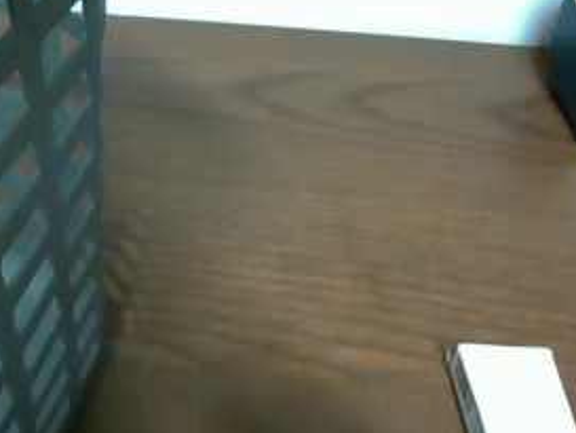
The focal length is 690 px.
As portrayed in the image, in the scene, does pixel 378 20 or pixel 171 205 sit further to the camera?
pixel 378 20

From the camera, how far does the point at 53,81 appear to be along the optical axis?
18.7cm

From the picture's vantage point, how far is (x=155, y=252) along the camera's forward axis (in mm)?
410

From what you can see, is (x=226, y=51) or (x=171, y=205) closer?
(x=171, y=205)

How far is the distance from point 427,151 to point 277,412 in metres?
0.24

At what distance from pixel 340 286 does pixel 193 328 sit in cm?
9.1

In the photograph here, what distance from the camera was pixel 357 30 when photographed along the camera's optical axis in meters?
0.61

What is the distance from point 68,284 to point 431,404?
7.96 inches

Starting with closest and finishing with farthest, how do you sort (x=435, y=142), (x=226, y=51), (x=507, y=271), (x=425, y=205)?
1. (x=507, y=271)
2. (x=425, y=205)
3. (x=435, y=142)
4. (x=226, y=51)

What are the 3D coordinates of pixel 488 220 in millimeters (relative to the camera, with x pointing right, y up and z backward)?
(130, -3, -453)

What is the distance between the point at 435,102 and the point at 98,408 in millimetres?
345

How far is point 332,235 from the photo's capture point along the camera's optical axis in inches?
17.03

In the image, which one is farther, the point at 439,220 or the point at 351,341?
the point at 439,220

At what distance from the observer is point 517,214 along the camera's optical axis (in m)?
0.46

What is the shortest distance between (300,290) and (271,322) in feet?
0.10

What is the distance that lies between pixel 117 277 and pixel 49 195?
195 millimetres

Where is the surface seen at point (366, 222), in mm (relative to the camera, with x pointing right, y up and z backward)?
(49, -5, -442)

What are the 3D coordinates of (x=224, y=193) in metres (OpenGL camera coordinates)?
(-0.042, 0.015, -0.451)

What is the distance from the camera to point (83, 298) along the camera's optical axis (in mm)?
271

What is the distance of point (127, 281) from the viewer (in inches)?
15.45

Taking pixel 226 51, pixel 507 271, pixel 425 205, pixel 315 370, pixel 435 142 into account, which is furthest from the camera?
pixel 226 51

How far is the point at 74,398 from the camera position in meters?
0.30

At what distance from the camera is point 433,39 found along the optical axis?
605mm
